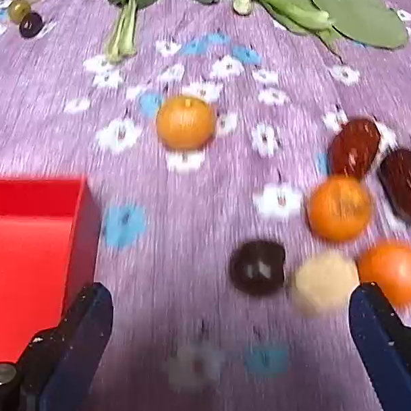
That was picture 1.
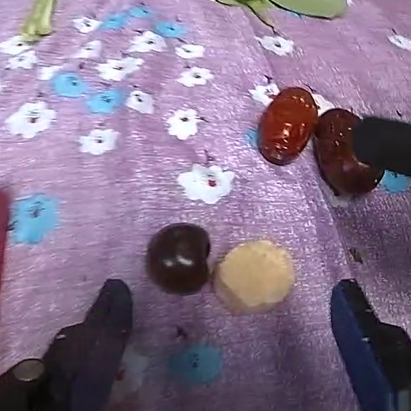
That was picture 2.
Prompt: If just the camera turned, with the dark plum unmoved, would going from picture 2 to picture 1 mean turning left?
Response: Yes.

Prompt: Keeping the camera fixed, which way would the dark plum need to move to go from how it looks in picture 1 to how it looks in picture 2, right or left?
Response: Left.

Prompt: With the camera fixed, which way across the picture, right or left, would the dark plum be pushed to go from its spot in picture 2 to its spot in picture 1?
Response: Right.

